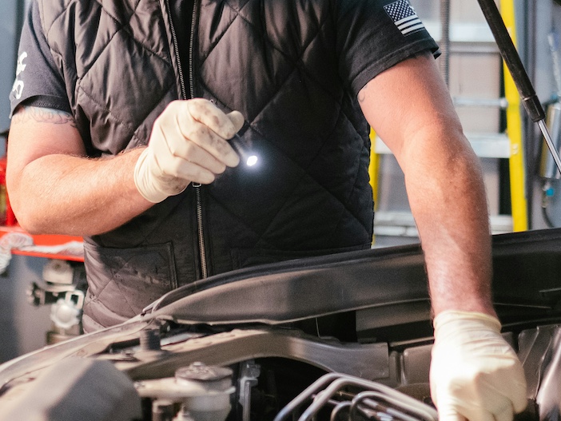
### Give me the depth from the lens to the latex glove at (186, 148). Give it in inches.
around 44.8 in

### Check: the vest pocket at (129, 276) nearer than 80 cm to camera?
no

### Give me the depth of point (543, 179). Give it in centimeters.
around 228.7 cm

